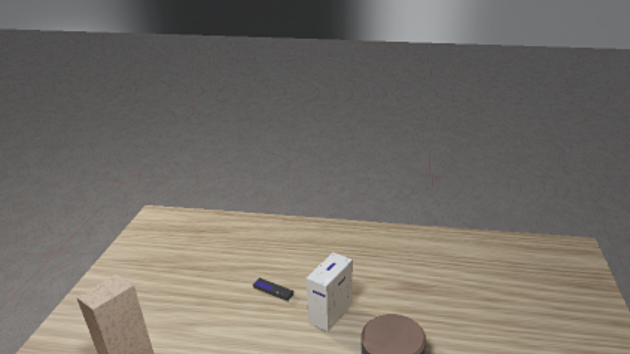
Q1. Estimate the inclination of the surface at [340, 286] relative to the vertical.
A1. 0 deg.

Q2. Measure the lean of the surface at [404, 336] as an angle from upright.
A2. 90 deg.

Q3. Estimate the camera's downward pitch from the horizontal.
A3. 29 deg.

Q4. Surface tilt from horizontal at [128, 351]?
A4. 90 deg.

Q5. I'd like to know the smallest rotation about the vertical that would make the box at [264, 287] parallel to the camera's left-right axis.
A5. 32 deg.

